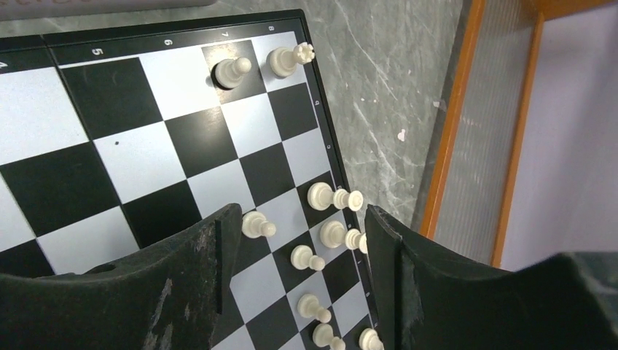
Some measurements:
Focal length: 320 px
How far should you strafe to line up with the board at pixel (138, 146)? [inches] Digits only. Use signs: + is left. 3
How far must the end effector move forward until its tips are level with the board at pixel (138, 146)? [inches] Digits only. 1
